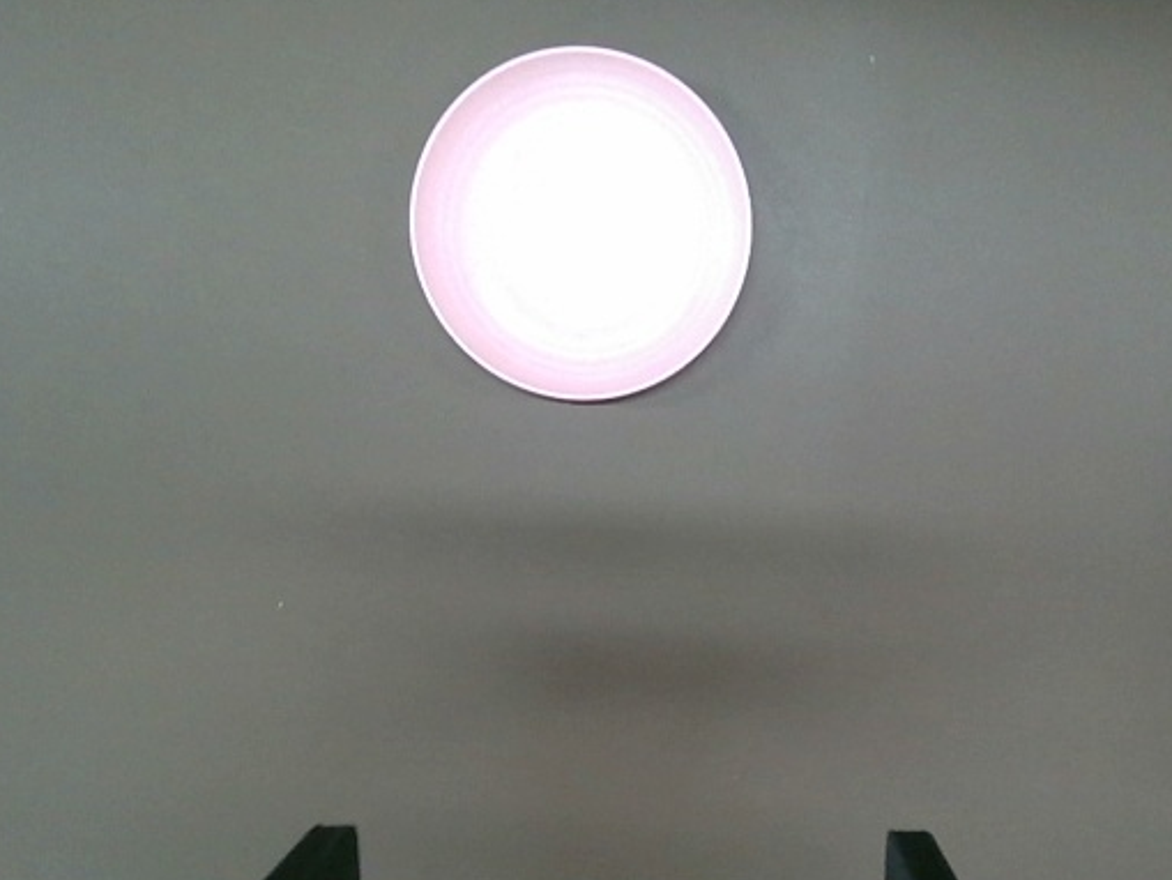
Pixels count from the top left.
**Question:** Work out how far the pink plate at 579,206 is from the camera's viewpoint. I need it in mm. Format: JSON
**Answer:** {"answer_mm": 526}

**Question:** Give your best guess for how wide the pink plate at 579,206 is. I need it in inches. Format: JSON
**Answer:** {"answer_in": 7.7}

